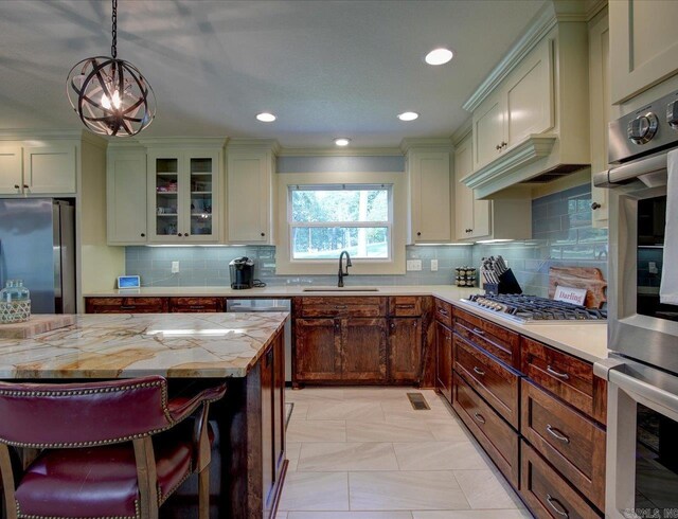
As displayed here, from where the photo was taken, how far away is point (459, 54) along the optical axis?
6.57ft

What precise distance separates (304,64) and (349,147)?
5.13 ft

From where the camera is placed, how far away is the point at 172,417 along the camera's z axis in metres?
0.92

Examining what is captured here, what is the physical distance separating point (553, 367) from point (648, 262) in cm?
62

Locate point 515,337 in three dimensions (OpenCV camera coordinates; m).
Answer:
(0.87, 0.39, 1.67)

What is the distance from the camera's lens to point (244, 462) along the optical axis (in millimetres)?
1262

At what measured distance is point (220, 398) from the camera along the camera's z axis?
1.20 metres

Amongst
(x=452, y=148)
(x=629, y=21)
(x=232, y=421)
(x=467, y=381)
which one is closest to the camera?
(x=629, y=21)

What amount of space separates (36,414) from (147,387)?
0.91ft

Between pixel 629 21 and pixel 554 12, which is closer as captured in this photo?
pixel 629 21

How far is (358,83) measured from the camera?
2.31 metres

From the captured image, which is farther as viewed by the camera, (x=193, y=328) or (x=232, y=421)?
(x=193, y=328)

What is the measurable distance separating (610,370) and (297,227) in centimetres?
312

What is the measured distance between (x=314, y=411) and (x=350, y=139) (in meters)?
2.52

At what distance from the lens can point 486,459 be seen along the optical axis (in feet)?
6.73

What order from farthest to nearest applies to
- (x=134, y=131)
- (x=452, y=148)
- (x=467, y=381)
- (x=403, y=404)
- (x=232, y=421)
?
(x=452, y=148)
(x=403, y=404)
(x=467, y=381)
(x=134, y=131)
(x=232, y=421)

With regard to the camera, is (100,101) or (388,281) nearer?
(100,101)

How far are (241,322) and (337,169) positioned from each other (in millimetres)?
2370

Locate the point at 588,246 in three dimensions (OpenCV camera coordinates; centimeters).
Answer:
(150, -8, 203)

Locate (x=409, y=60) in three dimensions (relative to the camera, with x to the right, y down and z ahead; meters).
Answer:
(0.43, -1.21, 2.06)

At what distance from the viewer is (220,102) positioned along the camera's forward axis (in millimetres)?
2568

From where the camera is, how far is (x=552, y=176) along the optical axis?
199 centimetres

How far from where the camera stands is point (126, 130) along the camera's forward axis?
1.50 metres
